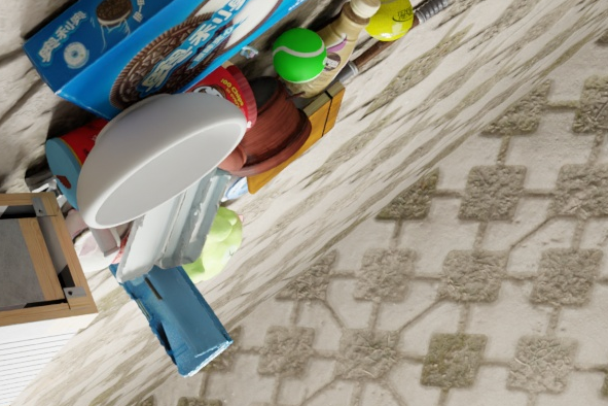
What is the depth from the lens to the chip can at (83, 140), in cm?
99.8
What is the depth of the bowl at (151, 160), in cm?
88.1
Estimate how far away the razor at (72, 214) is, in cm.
101.8
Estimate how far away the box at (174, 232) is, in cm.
124.0
